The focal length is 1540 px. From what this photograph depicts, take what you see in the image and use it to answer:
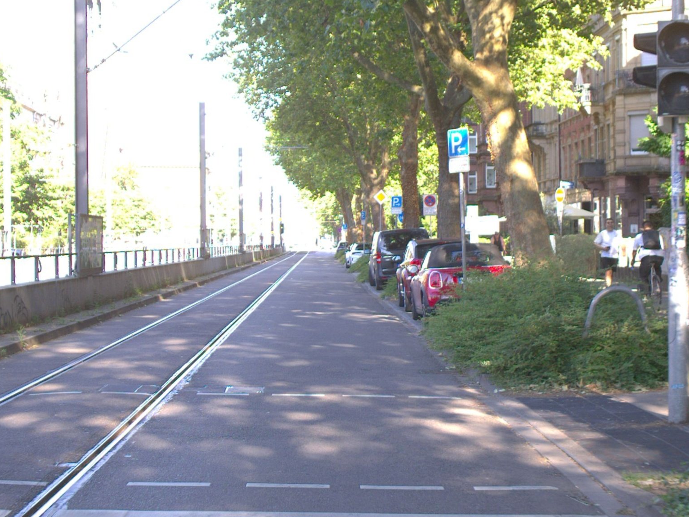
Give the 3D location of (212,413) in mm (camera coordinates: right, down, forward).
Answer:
(-1080, 1259, 12567)

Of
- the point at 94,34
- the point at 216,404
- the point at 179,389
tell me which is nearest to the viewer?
the point at 216,404

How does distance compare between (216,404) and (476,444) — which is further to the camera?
(216,404)

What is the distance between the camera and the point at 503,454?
10399 millimetres

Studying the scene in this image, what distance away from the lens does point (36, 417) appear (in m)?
12.1

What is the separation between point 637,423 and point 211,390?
4.48 meters

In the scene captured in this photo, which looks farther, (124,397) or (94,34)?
(94,34)

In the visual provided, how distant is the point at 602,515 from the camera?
7.96 metres

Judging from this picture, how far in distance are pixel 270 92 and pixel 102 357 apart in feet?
176

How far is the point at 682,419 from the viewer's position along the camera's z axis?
12.1 m

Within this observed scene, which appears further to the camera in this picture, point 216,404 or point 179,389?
point 179,389

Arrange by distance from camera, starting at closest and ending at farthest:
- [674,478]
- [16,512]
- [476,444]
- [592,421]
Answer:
[16,512] → [674,478] → [476,444] → [592,421]

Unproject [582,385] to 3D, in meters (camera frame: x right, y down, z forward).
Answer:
(2.29, 1.22, 14.87)

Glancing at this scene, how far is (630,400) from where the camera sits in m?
13.6

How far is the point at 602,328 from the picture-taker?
15288mm

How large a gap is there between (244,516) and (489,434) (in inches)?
171

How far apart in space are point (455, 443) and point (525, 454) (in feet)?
2.42

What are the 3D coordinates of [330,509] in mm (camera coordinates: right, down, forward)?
(-74, 1298, 8019)

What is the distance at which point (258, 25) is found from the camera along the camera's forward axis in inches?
1937

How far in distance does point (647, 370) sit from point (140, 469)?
22.9 ft

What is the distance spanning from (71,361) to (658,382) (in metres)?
7.22

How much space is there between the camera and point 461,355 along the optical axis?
17206 millimetres

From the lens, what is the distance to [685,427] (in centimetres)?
1162
